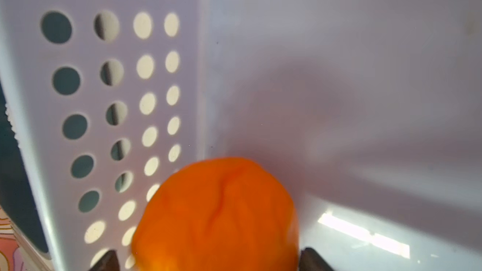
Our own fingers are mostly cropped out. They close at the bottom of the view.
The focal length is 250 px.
The distance from the fingertips to the fruit is 0.02 meters.
